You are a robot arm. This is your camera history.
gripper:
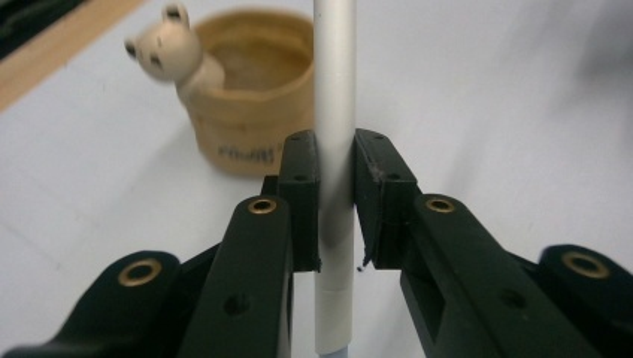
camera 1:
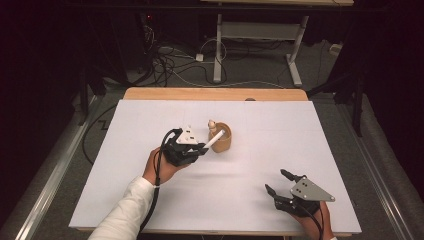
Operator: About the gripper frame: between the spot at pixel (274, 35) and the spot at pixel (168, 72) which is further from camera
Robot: spot at pixel (274, 35)
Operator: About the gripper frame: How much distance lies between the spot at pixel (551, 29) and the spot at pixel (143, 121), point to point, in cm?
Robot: 33.2
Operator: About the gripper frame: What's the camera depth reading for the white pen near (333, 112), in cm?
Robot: 9.4
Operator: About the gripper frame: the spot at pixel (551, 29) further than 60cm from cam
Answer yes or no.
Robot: no
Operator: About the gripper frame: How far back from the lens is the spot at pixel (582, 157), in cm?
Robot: 20.2
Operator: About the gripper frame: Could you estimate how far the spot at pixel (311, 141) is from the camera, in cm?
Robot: 10.1
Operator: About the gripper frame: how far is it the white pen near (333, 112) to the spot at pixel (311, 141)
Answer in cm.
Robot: 1.2
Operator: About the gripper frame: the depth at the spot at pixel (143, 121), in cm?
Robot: 24.7
